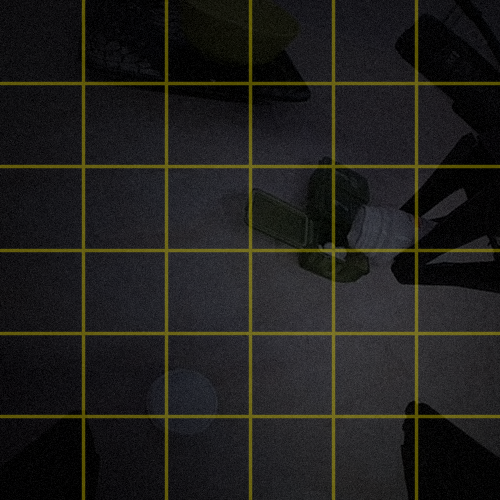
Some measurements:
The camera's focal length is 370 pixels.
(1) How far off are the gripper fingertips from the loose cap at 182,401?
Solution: 5.8 cm
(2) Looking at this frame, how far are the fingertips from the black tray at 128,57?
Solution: 27.4 cm
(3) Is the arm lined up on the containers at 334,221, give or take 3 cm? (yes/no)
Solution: No
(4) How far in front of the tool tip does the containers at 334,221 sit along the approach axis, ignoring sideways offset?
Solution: 14.6 cm
